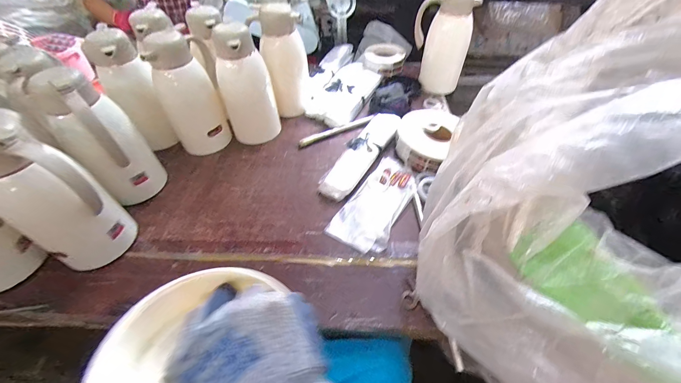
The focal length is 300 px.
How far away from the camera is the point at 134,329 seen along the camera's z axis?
22.2 cm

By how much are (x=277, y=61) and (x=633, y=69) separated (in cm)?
73.6

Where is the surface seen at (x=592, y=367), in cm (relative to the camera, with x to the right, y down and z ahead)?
(25.9, 18.1, 30.4)

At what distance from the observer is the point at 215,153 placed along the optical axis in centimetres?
77.6

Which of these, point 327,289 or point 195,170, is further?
point 195,170

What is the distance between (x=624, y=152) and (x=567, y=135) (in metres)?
0.057

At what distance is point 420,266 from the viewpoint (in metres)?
0.418

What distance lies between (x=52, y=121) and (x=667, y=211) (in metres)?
1.075

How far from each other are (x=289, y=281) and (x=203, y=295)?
1.059 feet

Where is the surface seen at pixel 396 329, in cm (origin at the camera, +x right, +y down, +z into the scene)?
(9.7, 24.0, 51.4)

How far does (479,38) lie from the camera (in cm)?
203.2

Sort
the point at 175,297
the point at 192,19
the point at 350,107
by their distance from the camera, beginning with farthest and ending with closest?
1. the point at 350,107
2. the point at 192,19
3. the point at 175,297

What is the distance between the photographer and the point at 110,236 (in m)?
0.549

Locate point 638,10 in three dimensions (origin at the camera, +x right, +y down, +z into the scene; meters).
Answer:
(0.433, -0.262, 0.430)

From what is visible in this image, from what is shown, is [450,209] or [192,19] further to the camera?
[192,19]

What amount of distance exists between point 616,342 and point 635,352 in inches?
0.59

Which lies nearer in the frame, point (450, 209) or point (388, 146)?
point (450, 209)

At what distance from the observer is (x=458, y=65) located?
91.8cm

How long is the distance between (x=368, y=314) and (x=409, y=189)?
11.83 inches

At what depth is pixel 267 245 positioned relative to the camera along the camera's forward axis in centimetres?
60.5

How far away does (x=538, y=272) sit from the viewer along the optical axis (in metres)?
0.381

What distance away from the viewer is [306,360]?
0.520ft

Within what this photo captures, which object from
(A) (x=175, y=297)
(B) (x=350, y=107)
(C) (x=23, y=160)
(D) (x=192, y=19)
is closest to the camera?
(A) (x=175, y=297)
